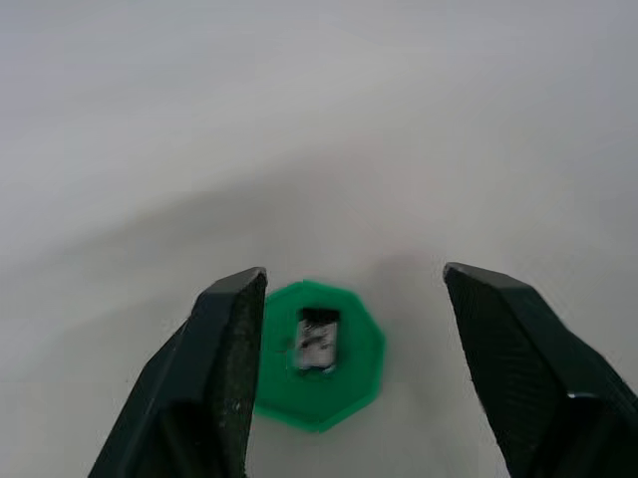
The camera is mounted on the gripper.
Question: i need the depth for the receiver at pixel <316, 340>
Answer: 0.124 meters

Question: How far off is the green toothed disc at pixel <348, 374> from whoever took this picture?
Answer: 0.119 meters

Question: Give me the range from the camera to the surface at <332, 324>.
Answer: 0.127 meters

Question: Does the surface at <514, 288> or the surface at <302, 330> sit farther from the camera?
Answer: the surface at <302, 330>

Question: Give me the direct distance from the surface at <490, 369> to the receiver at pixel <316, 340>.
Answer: 0.060 meters

